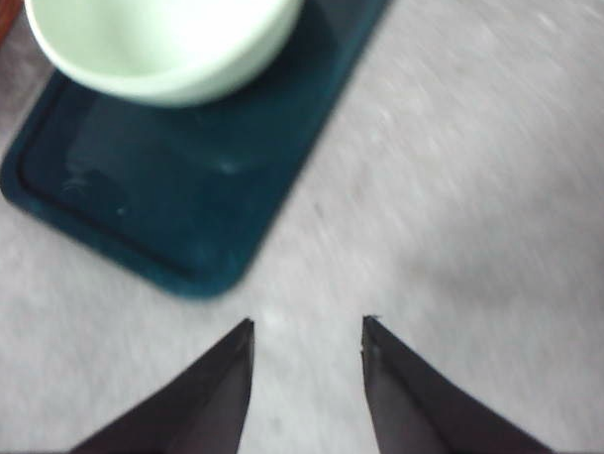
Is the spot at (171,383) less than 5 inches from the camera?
Yes.

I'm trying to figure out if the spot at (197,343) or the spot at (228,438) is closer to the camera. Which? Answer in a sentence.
From the camera's viewpoint, the closer of the spot at (197,343) and the spot at (228,438) is the spot at (228,438).

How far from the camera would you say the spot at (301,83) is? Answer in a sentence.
The spot at (301,83) lies at roughly 9.2 inches from the camera.

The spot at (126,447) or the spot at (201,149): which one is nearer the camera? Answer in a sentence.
When the spot at (126,447) and the spot at (201,149) are compared by distance to the camera, the closer is the spot at (126,447).

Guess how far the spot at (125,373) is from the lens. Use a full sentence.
The distance between the camera and the spot at (125,373) comes out to 9.1 inches.

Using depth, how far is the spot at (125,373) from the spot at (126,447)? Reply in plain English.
Straight-line distance, the spot at (125,373) to the spot at (126,447): 7.1 inches.

